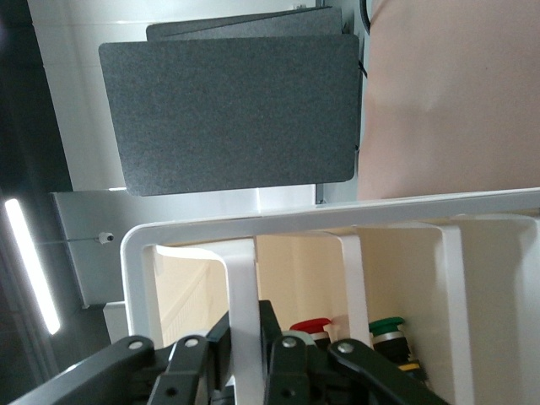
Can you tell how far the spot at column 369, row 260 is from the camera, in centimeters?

The distance from the camera to the spot at column 369, row 260 is 34.6 centimeters.

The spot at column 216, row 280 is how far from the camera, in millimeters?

The estimated depth of the spot at column 216, row 280 from the camera is 342 millimeters.

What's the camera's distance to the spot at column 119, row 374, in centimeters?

The spot at column 119, row 374 sits 10.0 centimeters from the camera.

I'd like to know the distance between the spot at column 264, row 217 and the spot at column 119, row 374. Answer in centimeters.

The spot at column 264, row 217 and the spot at column 119, row 374 are 11.4 centimeters apart.

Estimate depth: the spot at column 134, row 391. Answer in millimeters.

From the lens, the spot at column 134, row 391 is about 105 millimeters away.

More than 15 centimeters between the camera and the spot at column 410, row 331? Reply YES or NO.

YES.

